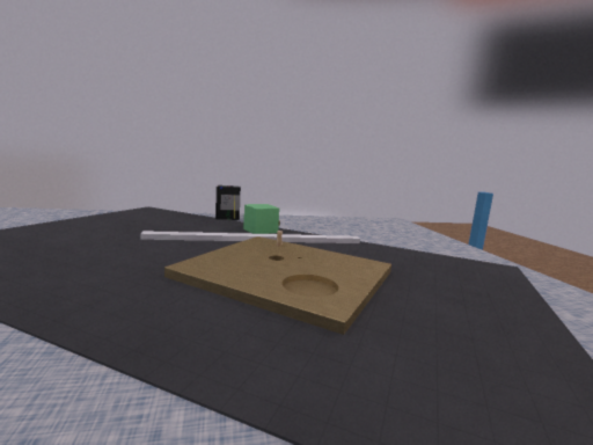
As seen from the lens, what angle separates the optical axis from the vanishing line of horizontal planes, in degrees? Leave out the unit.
12

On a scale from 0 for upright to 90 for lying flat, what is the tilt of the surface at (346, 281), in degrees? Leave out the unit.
90

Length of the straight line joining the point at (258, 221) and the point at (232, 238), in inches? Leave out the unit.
2.0

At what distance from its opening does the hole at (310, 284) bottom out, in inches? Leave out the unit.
0.2

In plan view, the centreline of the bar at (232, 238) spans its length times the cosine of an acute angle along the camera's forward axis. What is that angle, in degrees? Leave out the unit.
79

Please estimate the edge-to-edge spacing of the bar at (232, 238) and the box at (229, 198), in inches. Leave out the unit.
4.4

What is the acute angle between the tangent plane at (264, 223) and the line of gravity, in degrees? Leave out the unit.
0

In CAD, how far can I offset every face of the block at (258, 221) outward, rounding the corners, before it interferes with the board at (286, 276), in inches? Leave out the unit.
1.5

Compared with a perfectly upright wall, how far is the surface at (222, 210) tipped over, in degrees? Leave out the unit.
0

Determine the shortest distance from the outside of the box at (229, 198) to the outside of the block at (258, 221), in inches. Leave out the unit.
2.3

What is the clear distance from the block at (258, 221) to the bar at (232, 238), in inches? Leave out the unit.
0.7

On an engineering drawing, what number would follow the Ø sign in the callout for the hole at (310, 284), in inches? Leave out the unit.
1.8

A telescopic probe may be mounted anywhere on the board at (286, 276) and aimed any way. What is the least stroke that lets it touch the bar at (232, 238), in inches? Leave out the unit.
0.3

